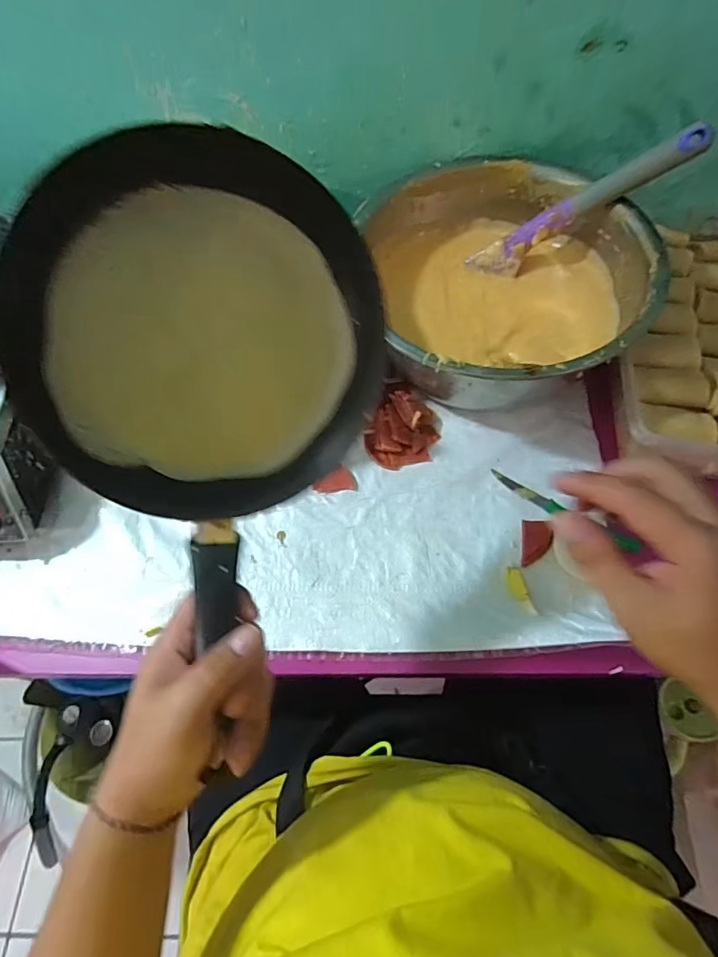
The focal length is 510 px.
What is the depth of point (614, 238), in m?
0.50
